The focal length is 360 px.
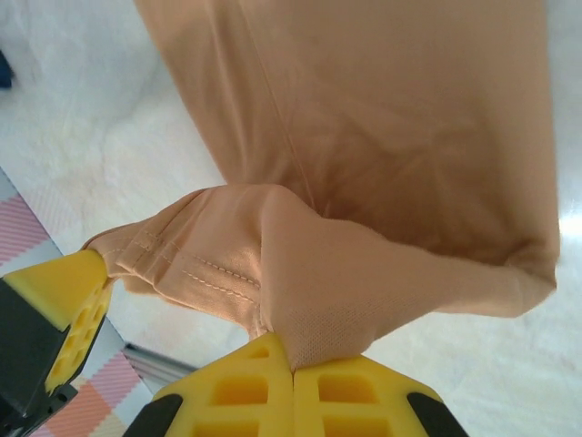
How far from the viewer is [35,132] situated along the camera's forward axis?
16.01 inches

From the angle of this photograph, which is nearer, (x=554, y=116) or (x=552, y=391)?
(x=554, y=116)

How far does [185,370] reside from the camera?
563 mm

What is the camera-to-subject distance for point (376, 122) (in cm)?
18.6

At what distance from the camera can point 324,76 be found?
0.19 meters

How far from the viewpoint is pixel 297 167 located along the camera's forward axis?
0.23 metres

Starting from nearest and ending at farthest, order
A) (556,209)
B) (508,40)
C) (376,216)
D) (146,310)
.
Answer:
(508,40)
(556,209)
(376,216)
(146,310)

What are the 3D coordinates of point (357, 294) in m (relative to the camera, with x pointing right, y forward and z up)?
(0.017, 0.087, -0.018)

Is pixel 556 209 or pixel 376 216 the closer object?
pixel 556 209

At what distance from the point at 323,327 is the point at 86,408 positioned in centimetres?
76.7

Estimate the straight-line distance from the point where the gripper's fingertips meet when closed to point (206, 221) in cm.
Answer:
7.7

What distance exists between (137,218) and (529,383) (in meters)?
0.36

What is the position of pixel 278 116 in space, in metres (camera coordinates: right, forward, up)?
(-0.005, 0.216, 0.062)

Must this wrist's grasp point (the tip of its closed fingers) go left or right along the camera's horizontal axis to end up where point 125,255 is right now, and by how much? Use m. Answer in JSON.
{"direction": "left", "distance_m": 0.075}

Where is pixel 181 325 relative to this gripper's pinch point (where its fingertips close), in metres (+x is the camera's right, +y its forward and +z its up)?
(-0.142, 0.383, -0.106)

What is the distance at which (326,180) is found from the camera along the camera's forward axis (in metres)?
0.22

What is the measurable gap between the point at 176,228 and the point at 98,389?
0.69 m

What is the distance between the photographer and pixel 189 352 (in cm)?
51.3

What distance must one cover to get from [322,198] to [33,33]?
295 millimetres

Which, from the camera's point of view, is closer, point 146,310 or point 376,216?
point 376,216

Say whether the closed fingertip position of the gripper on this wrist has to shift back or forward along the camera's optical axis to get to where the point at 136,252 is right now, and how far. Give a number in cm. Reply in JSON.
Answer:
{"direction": "forward", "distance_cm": 6.5}

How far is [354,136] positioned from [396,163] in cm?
2.8

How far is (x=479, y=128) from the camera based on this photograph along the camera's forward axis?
0.531ft

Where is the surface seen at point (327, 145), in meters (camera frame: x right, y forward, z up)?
(0.024, 0.208, 0.043)

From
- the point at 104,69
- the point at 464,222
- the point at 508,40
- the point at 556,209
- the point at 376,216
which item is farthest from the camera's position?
the point at 104,69

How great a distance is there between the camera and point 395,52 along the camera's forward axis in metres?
0.16

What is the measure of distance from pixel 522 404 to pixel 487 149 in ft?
0.60
